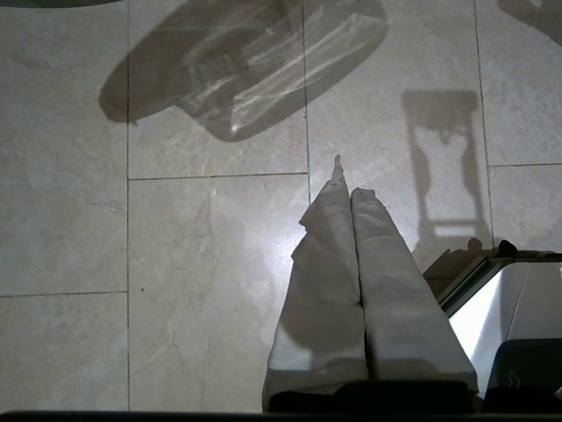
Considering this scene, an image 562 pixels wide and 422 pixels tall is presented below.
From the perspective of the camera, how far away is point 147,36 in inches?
29.35

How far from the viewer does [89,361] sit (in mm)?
697

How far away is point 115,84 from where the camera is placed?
2.432ft

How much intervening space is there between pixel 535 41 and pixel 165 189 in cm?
75.4

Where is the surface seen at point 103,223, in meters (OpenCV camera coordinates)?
(-0.317, 0.023, 0.718)

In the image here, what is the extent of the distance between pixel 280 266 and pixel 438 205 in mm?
309

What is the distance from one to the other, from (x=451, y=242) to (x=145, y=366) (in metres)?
0.588

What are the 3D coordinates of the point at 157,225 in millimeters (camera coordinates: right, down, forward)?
(-220, 26, 711)

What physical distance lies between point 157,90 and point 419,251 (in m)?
0.567

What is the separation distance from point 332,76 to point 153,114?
34.1 cm

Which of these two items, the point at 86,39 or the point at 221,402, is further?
the point at 86,39

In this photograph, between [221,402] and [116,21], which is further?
[116,21]

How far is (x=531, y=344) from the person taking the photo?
1.354ft

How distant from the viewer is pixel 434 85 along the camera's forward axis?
0.698 m

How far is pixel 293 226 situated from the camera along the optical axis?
69.5cm

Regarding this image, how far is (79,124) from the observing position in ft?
2.425

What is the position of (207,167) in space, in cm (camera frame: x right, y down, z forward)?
(-13.2, -8.0, 71.4)

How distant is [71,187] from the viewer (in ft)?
2.391

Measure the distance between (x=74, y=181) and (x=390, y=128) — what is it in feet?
1.931

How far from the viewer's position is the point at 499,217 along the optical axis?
26.22 inches
